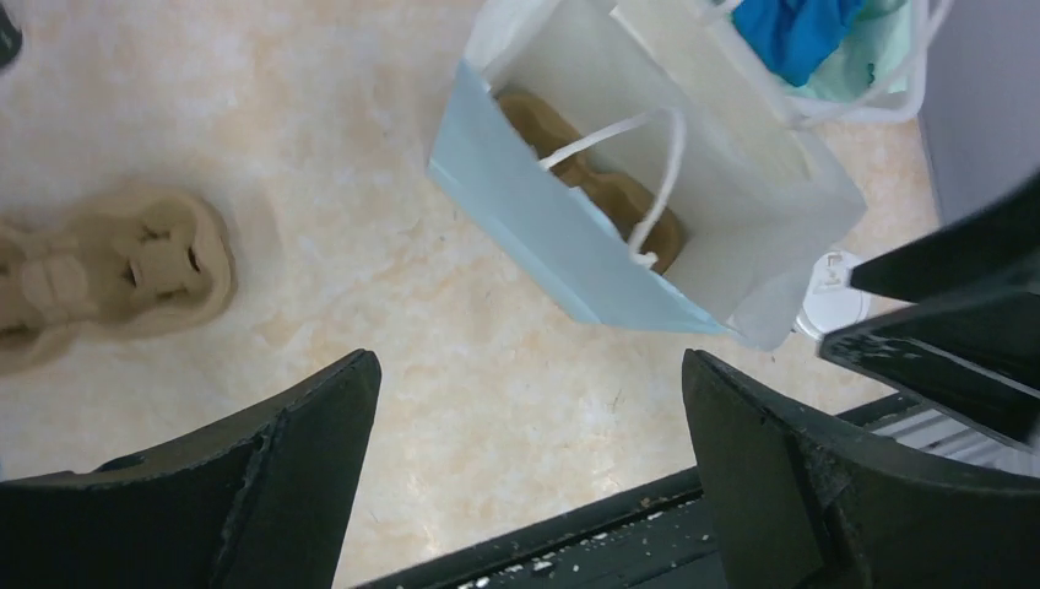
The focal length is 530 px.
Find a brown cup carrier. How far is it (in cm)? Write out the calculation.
Pixel: (124, 275)
Opposite edges: (87, 201), (121, 336)
Span in pixels = sqrt((121 - 87)^2 + (336 - 201)^2) = 139 px
Physical span: about 9.8 cm
Depth = focal length * physical span / span in pixels = 530 * 9.8 / 139 = 37.4 cm
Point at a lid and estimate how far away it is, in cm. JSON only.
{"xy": [835, 307], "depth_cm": 48.0}
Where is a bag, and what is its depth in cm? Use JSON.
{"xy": [767, 199], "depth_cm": 35.1}
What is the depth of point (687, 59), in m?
0.311
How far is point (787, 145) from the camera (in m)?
0.308
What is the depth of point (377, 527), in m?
0.484
